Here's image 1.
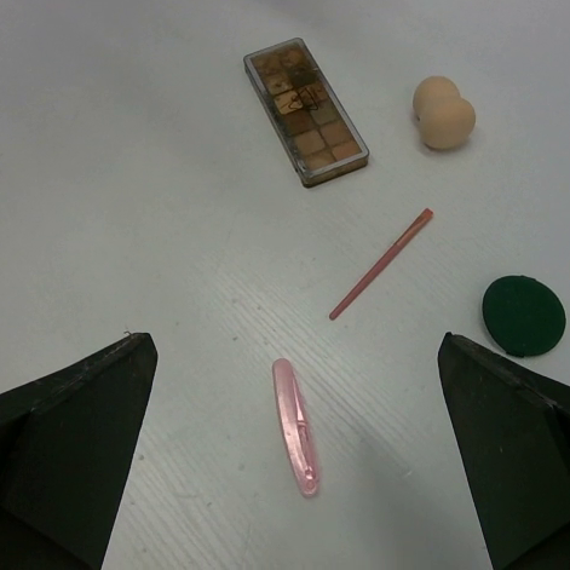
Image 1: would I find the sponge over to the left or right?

right

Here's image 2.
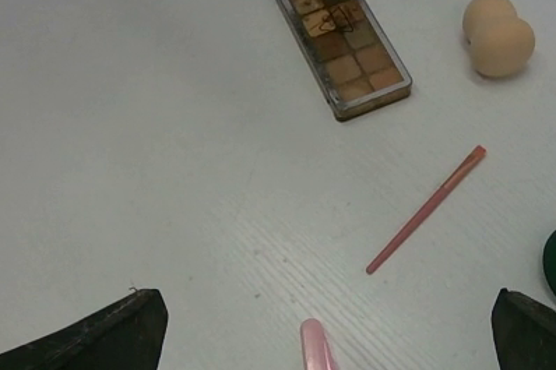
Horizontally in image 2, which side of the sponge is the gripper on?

left

